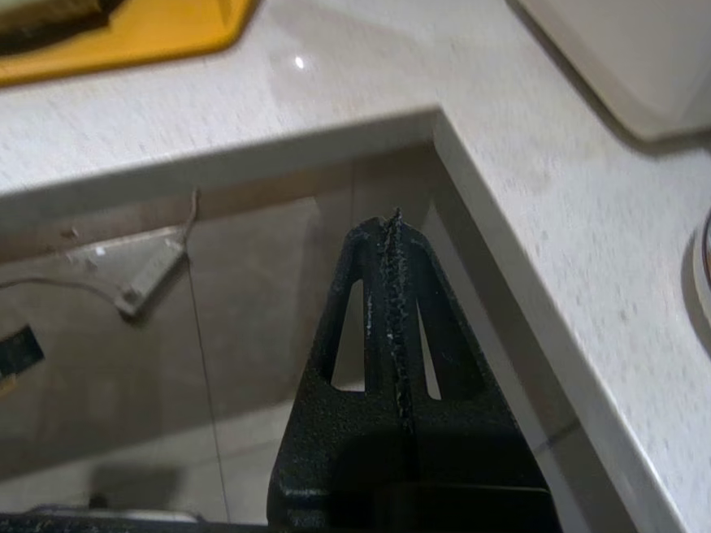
* **farther from viewpoint the spot at pixel x=1, y=460 vs the spot at pixel x=691, y=307:** the spot at pixel x=1, y=460
* **the spot at pixel x=221, y=62 or the spot at pixel x=635, y=37 farther away:** the spot at pixel x=221, y=62
* **the spot at pixel x=114, y=464 distance to camera:** 40.9in
* **range to the spot at pixel x=49, y=300:** 47.4in
